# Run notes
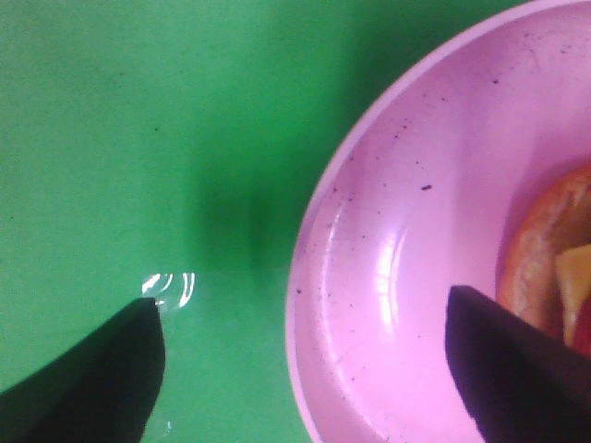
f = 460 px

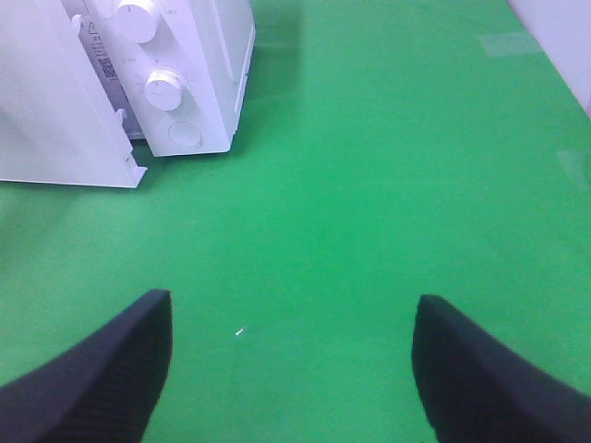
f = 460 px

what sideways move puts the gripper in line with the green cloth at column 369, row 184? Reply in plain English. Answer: Just about 8.7 cm right.
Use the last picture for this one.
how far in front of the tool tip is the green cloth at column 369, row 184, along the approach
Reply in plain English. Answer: About 36.6 cm along the axis.
